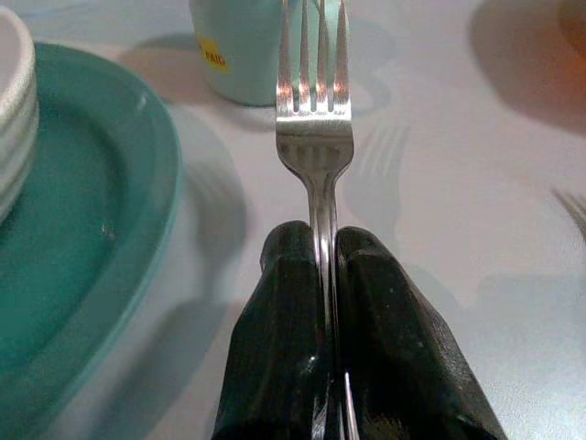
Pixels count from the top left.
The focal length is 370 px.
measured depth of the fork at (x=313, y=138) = 11.5 centimeters.
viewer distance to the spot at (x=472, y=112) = 20.3 centimeters.
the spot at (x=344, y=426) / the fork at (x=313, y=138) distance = 7.9 centimeters.
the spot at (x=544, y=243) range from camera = 15.2 centimeters.
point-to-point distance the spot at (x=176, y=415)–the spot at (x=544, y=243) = 15.3 centimeters.
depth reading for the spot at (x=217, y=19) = 16.1 centimeters.
